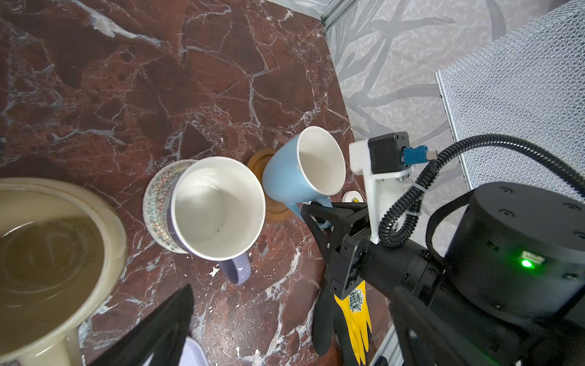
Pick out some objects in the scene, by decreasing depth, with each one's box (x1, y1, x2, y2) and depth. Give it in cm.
1. yellow and black glove: [313, 281, 371, 366], 35.7 cm
2. round wooden coaster: [247, 149, 292, 221], 32.1 cm
3. white and purple mug: [167, 156, 266, 285], 26.7 cm
4. patterned round coaster: [143, 160, 198, 253], 22.9 cm

